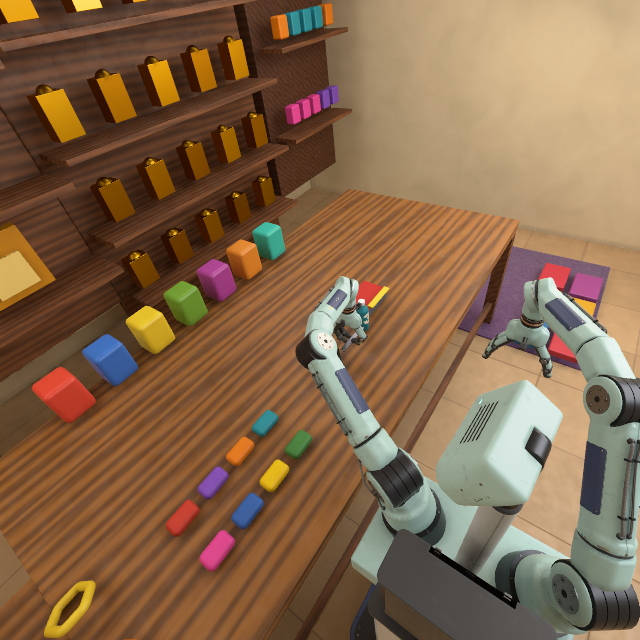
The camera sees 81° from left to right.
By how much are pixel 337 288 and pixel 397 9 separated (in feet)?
9.888

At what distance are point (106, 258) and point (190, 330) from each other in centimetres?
101.2

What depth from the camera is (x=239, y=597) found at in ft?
3.296

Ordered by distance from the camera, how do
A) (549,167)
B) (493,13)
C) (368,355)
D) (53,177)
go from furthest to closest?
(549,167) → (493,13) → (53,177) → (368,355)

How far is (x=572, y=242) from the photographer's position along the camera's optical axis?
10.683 feet

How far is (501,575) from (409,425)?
1.246m

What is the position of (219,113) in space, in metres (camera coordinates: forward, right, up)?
(2.682, -0.727, 1.495)

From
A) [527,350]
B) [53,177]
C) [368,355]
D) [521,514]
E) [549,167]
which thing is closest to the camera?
[368,355]

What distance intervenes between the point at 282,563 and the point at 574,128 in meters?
3.449

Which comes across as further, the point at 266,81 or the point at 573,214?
the point at 573,214

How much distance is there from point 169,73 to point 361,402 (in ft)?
7.100

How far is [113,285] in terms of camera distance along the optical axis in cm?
246.7

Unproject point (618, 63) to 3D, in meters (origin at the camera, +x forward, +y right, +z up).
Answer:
(2.473, 1.992, 1.712)

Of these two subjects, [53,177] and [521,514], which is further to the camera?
[53,177]

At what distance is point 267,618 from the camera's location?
3.164 ft

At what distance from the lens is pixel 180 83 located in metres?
2.384

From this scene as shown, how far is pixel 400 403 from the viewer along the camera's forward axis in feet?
4.540

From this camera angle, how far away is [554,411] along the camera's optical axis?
0.486m

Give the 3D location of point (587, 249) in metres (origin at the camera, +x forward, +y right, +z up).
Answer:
(3.160, 2.281, 0.601)

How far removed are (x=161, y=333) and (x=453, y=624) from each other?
59.83 inches

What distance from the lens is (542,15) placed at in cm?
254.4

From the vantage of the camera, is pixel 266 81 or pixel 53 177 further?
pixel 266 81

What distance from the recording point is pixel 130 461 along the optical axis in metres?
1.341
